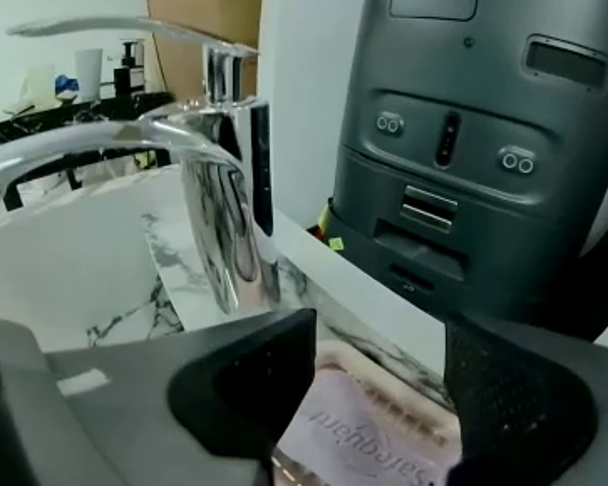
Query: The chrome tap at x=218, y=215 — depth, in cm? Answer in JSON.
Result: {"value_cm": 12}
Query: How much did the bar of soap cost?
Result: The photo can't tell me what the soap cost.
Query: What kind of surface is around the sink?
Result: It is a white marble-look surface with dark veins.
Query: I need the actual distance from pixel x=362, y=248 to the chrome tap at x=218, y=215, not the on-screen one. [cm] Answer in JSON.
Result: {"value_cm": 51}
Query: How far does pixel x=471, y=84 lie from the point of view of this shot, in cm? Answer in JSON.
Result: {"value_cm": 26}
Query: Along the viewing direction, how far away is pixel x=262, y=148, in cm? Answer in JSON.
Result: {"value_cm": 12}
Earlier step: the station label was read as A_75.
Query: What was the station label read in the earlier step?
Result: It was A_75.
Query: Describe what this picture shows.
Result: A gripper's two dark jaws are over a bar of soap in a pink dish beside a chrome tap and white basin, with a large dark grey machine standing behind.
